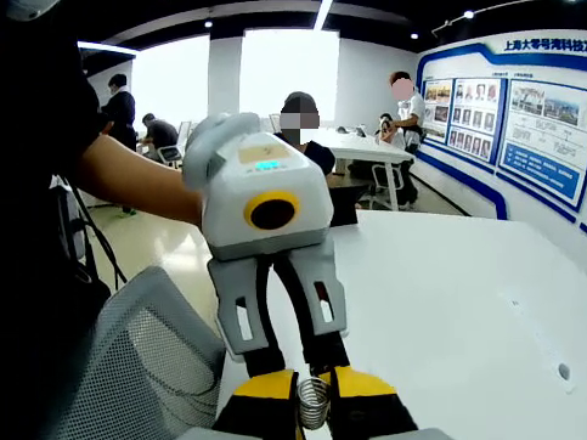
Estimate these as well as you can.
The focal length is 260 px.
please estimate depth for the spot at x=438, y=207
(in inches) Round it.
122 in
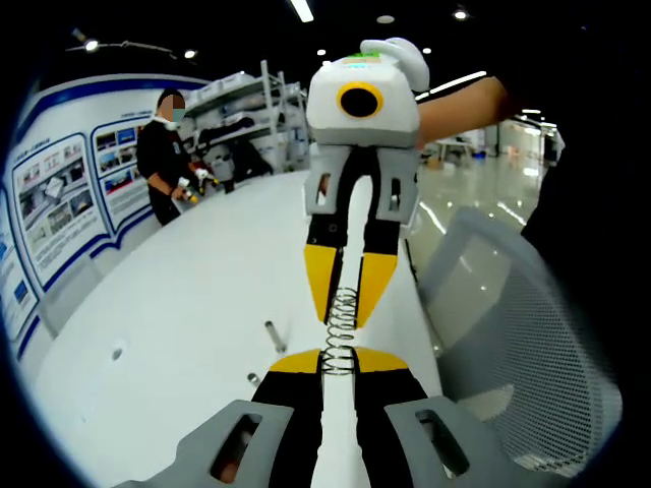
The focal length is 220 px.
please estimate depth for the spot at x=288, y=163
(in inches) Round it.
106 in
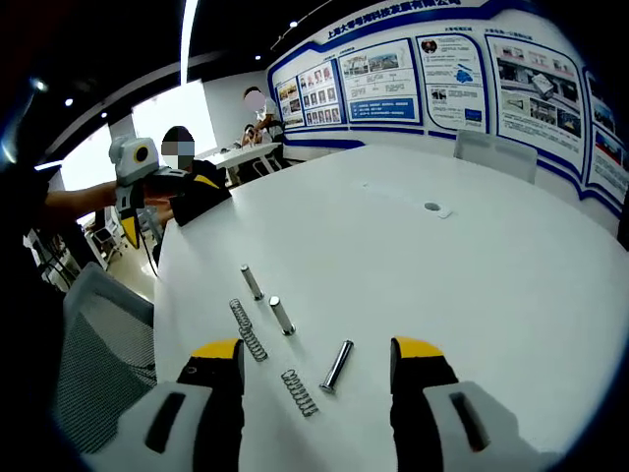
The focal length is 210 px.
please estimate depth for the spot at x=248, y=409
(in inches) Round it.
6 in
